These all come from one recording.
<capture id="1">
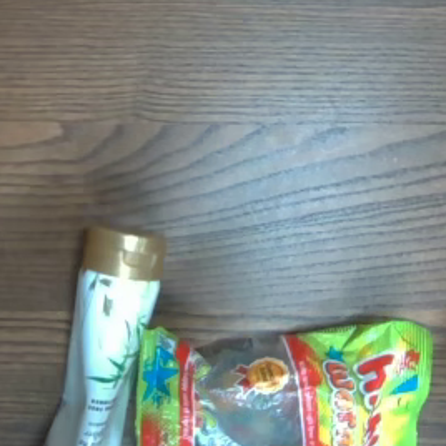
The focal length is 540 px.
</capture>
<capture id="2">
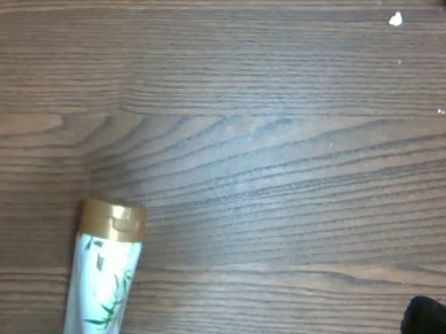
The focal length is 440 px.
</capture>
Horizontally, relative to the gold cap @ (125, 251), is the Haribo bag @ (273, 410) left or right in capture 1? Right.
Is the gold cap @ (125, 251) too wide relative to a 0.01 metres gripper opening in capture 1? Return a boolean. True
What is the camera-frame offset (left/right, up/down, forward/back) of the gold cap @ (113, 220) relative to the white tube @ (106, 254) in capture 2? 0.004 metres right / 0.023 metres up / 0.002 metres forward.
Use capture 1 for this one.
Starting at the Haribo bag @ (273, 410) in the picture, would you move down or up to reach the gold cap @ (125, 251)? Up.
